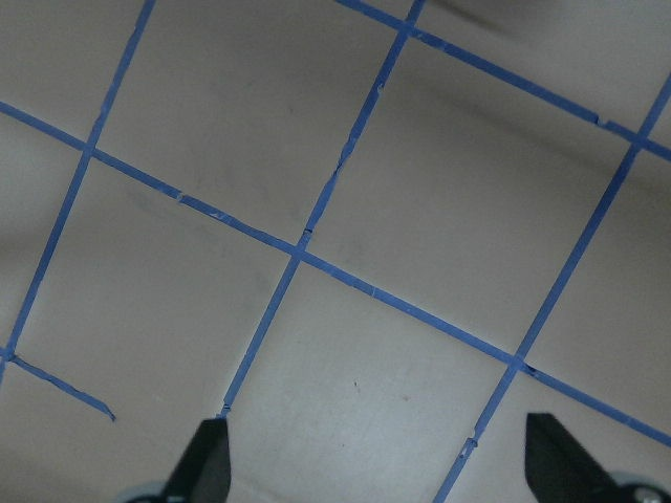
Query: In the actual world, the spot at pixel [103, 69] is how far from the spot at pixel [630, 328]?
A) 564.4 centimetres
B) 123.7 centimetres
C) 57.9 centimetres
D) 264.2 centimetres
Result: C
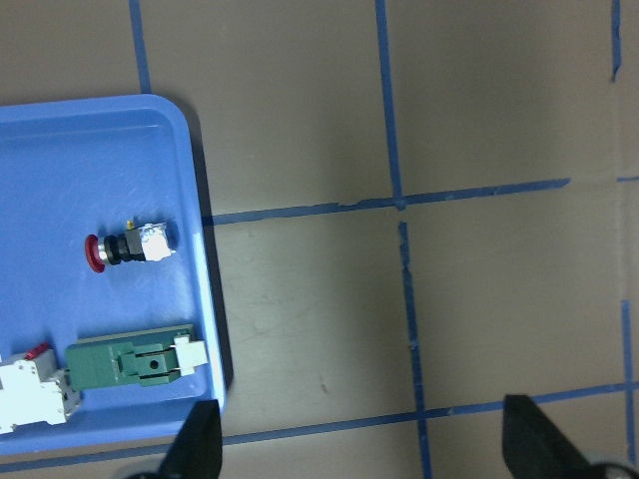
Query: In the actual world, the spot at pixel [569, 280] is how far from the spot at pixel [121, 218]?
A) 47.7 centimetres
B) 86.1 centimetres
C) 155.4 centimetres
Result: A
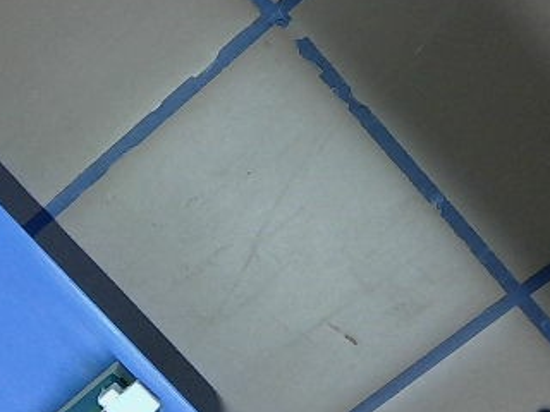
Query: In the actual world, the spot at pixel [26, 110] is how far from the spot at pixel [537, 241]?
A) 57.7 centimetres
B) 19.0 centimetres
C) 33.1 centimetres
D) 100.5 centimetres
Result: C
